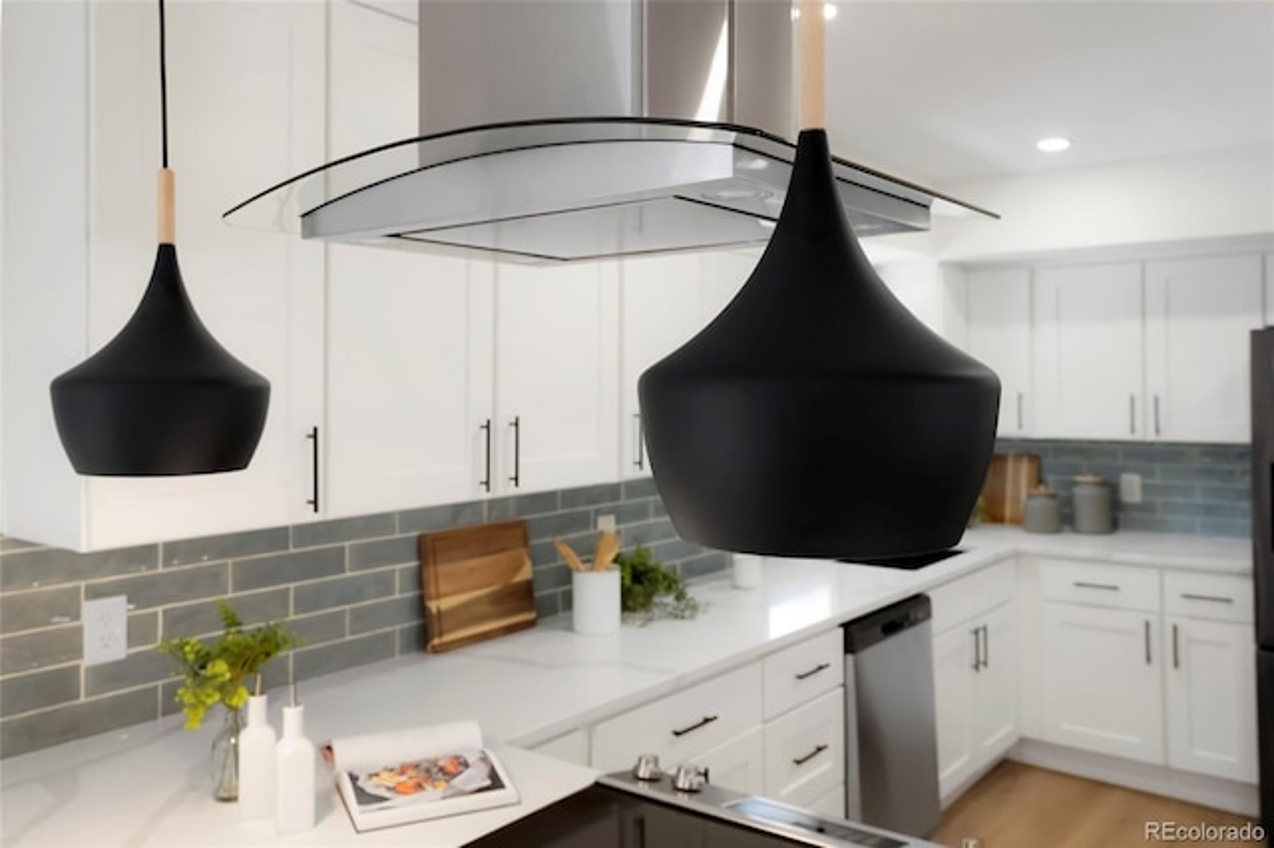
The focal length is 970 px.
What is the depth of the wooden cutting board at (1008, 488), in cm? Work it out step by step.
Opposite edges: (1012, 453), (1012, 525)
Real span ~ 34.6 cm
Span in pixels = 525 - 453 = 72 px
Distance from the camera = focal length * real span / span in pixels = 970 * 34.6 / 72 = 466.1 cm
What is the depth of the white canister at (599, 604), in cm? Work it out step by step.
Opposite edges: (596, 570), (596, 635)
Real span ~ 17.8 cm
Span in pixels = 635 - 570 = 65 px
Distance from the camera = focal length * real span / span in pixels = 970 * 17.8 / 65 = 265.6 cm
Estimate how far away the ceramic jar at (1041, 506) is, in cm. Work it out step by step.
Opposite edges: (1041, 484), (1041, 533)
Real span ~ 22.4 cm
Span in pixels = 533 - 484 = 49 px
Distance from the camera = focal length * real span / span in pixels = 970 * 22.4 / 49 = 443.4 cm
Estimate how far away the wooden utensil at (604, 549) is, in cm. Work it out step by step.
Opposite edges: (611, 531), (601, 571)
Real span ~ 11.6 cm
Span in pixels = sqrt((611 - 601)**2 + (571 - 531)**2) = 41 px
Distance from the camera = focal length * real span / span in pixels = 970 * 11.6 / 41 = 274.4 cm
